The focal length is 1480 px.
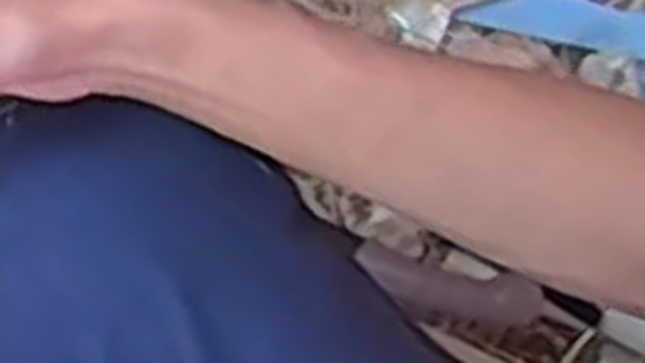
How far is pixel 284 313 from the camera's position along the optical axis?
0.583 meters

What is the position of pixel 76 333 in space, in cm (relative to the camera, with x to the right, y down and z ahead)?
(-9.5, 5.9, 57.1)

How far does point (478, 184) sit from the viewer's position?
55.8 centimetres

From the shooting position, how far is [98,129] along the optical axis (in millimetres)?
542

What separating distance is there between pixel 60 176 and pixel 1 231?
37 millimetres

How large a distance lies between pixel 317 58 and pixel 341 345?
140 millimetres

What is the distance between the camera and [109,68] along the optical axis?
0.509 m

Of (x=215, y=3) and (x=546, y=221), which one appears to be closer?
(x=215, y=3)

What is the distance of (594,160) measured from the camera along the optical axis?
0.560m

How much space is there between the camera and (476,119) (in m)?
0.544

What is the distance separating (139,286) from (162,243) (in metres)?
0.019

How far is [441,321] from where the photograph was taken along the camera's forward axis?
112.3 cm

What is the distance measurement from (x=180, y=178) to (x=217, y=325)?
2.26 inches

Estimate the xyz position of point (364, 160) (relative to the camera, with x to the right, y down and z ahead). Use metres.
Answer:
(0.015, -0.008, 0.547)

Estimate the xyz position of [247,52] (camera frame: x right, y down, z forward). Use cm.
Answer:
(-2.6, -4.5, 51.4)

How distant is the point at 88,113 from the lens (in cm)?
54.2

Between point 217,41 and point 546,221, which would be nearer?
point 217,41

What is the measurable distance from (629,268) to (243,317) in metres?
0.148

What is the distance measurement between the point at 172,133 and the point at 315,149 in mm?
55

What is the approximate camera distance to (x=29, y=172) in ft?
1.786
